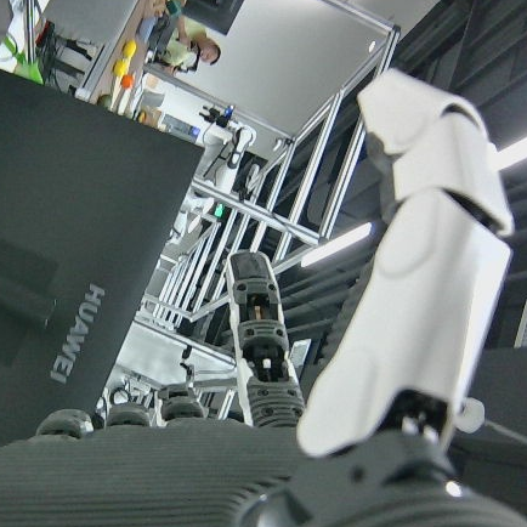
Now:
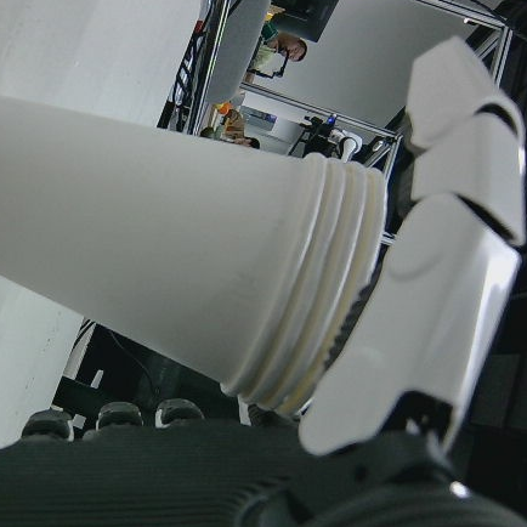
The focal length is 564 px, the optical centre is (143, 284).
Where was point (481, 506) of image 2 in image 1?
on the gripper
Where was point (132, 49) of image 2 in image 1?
out of view
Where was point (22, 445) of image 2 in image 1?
on the gripper
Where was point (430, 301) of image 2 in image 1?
moved
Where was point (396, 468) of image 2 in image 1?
on the gripper
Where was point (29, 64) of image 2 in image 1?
out of view
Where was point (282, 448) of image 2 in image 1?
on the gripper
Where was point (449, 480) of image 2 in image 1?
on the gripper
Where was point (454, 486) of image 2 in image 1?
on the gripper
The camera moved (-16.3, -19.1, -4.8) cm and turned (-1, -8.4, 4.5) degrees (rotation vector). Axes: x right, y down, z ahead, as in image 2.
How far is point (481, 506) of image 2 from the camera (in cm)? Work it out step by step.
Match in image 1: it moves with the camera, so can't triangulate
Depth: about 6.2 cm
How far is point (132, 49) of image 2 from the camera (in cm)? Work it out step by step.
Match in image 1: out of view, so can't triangulate
Depth: about 35.6 cm
